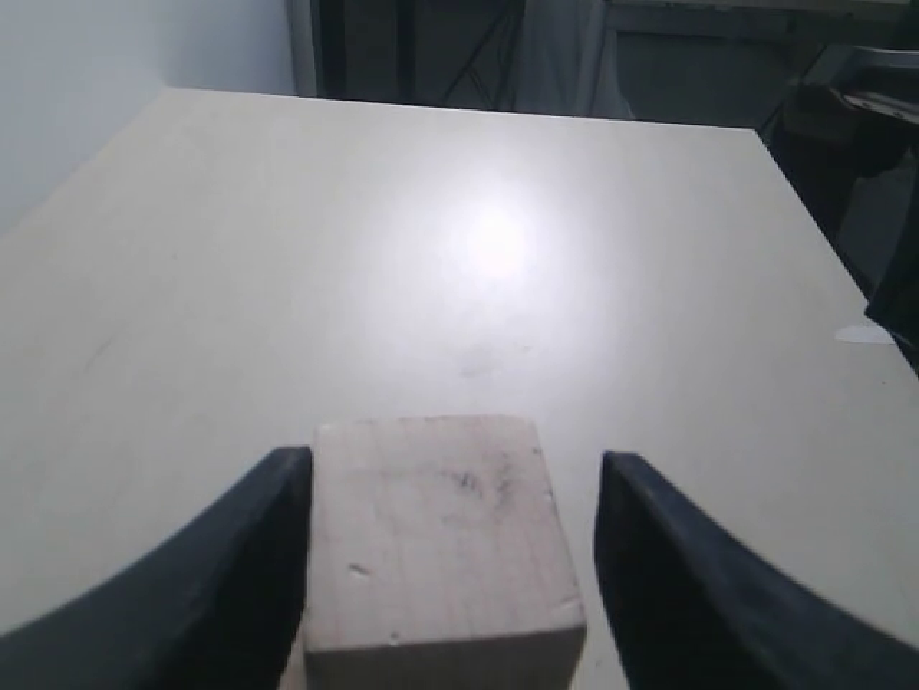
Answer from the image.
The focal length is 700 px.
- Figure out the distance from the fingertips to the small wood cube. No need to be exact.
- 21 millimetres.
